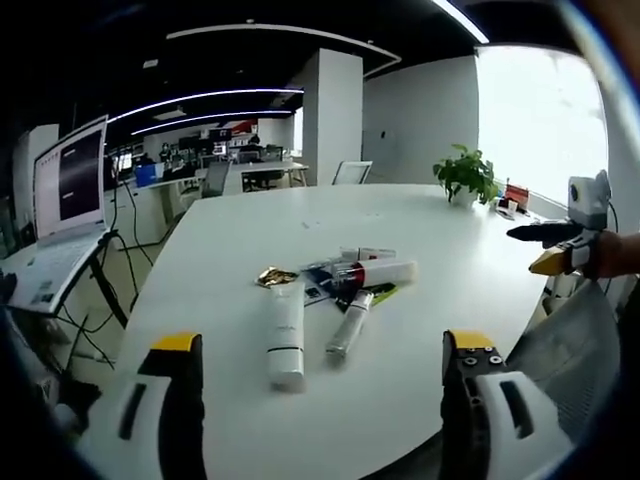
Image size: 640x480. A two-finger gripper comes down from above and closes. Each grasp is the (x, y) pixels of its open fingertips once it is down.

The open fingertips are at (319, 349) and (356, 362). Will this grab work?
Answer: No

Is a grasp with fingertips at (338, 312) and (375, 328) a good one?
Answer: Yes

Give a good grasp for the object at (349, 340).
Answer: [[336, 321], [369, 331]]

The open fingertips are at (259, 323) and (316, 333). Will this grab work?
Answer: Yes

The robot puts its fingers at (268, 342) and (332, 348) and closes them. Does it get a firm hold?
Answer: No

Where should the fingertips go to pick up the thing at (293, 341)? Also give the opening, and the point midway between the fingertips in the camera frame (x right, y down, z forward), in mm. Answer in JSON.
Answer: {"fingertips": [[264, 321], [311, 321]], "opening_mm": 67, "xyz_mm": [-52, 118, 284]}

